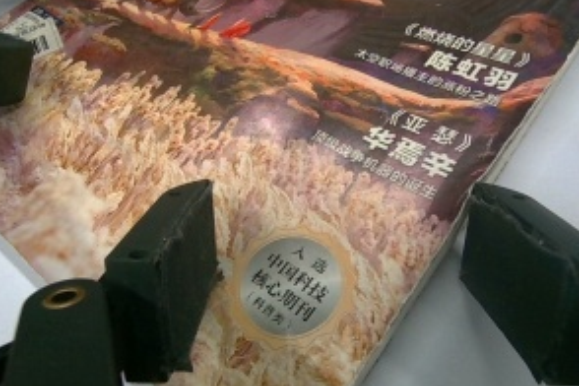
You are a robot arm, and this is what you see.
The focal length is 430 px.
Input: To pick up the round silver seal, how wide is it across?
Output: 2.3 cm.
Input: Please report the distance between the lens and the magazine.
Output: 12.7 cm.
Input: Calculate the distance from the round silver seal at (292, 280) to the magazine at (331, 85).
Output: 6.1 cm.
Input: What distance is the round silver seal from the camera at?
Output: 9.8 cm.
